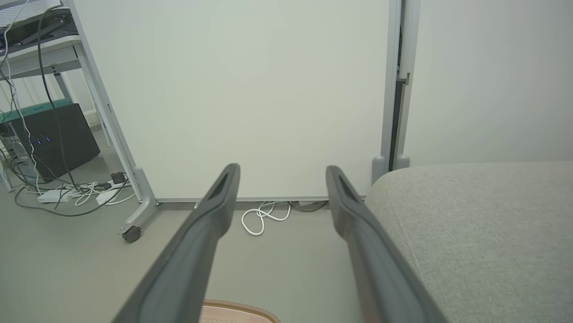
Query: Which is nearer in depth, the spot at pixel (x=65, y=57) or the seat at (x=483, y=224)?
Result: The seat at (x=483, y=224)
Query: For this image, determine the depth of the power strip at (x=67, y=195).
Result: About 125.1 centimeters
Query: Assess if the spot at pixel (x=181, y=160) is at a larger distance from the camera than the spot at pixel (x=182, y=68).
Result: Yes
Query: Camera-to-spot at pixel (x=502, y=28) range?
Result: About 52.6 centimeters
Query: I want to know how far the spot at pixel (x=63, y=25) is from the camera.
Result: About 80.3 centimeters
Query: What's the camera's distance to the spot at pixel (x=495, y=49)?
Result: About 55.1 centimeters
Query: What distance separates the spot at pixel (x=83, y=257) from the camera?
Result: About 81.0 centimeters
